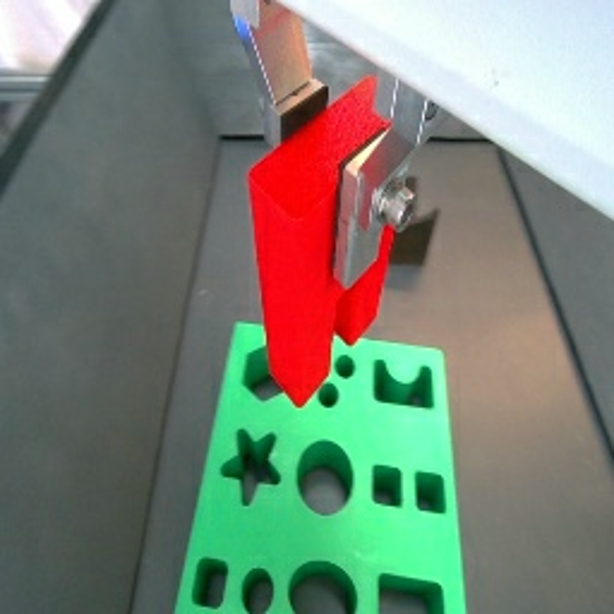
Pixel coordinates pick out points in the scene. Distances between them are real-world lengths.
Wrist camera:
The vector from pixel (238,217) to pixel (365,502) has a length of 374 millimeters.
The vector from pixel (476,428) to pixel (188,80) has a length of 598 millimeters.
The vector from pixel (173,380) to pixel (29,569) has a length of 191 millimeters.
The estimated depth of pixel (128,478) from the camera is 369 millimeters.
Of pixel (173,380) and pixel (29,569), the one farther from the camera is pixel (173,380).
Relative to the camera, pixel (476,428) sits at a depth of 419 millimeters.
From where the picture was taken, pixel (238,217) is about 580 millimeters away.
